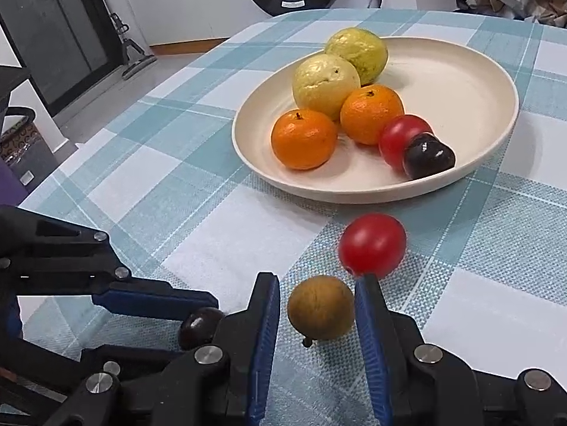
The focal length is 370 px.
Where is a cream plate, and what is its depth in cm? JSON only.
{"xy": [448, 84], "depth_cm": 26.3}
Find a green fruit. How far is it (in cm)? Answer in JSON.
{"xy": [352, 44], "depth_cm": 26.1}
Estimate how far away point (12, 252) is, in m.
0.13
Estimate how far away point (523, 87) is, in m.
0.25
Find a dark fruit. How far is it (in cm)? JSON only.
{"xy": [428, 157], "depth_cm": 17.0}
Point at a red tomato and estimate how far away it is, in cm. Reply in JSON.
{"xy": [372, 246], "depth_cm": 15.4}
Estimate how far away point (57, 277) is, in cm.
14.0
